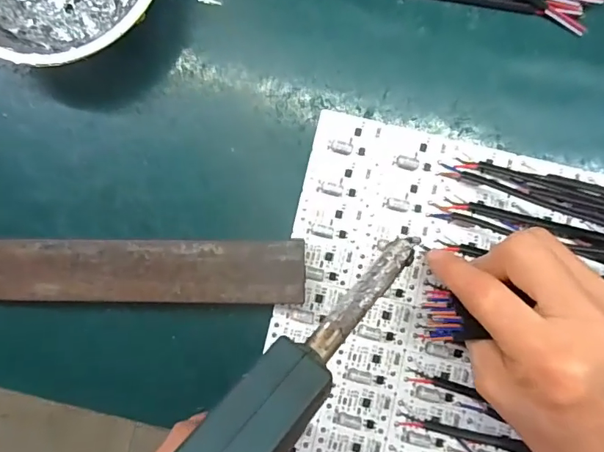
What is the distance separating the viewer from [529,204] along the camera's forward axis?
279 mm

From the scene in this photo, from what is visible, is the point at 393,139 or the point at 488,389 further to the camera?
the point at 393,139

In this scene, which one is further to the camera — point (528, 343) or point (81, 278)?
point (81, 278)

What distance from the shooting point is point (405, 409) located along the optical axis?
281mm

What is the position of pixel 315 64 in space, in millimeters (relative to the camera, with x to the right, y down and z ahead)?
(8, -101, 274)

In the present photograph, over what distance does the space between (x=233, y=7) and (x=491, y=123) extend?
0.175 metres

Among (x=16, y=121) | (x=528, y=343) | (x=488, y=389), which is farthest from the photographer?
(x=16, y=121)

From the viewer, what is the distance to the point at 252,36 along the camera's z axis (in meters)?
0.272

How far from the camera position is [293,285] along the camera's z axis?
25.6 centimetres

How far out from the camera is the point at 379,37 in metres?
0.275

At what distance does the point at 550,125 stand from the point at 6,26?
0.331m

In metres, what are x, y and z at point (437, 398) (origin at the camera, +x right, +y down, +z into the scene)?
(0.076, 0.097, 0.280)

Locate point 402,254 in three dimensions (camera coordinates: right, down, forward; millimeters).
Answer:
(50, 13, 236)

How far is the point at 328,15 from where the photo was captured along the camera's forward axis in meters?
0.274

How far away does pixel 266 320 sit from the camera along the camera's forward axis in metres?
0.277

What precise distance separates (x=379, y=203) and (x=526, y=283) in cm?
9.0

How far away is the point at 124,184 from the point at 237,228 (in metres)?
0.074

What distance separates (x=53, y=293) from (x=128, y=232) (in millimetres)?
52

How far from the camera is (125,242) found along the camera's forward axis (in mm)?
255

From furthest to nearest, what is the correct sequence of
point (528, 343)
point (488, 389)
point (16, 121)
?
point (16, 121) → point (488, 389) → point (528, 343)

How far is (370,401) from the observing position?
0.280 meters

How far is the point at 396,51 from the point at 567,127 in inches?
4.57

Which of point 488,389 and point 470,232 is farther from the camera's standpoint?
point 470,232
